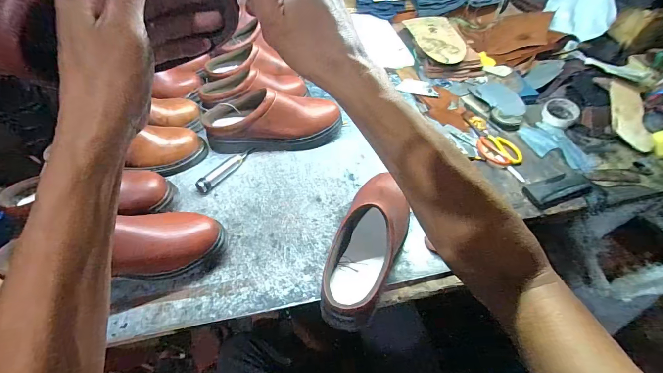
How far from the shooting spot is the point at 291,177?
680 mm

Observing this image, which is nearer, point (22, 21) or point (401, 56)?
point (22, 21)

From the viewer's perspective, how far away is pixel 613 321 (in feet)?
2.994

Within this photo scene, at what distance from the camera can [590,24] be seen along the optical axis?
1.026 m

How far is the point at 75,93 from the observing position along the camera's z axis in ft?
0.666

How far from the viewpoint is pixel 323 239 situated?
0.585 m

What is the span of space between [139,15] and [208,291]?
41.2 centimetres

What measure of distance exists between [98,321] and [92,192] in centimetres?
11.0

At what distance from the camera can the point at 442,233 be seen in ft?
0.975

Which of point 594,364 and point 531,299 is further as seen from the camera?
point 531,299

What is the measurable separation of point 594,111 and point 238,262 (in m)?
0.996

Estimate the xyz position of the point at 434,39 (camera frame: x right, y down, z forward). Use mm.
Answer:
(312, -446, 1013)

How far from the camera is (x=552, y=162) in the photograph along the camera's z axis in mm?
804

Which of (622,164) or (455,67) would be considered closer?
(622,164)

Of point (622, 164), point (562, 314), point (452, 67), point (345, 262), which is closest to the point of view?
point (562, 314)

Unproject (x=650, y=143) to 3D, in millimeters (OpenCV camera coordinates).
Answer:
(814, -109, 849)

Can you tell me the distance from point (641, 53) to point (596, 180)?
21.32 inches

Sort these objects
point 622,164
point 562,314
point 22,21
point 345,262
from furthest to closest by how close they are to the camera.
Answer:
point 622,164 > point 345,262 > point 562,314 > point 22,21

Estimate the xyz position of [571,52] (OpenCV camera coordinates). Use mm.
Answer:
(759, -425, 1053)

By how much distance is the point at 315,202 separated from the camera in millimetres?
641

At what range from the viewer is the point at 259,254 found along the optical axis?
0.562 meters

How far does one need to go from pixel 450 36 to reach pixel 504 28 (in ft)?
0.761

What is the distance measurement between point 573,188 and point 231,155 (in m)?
0.731
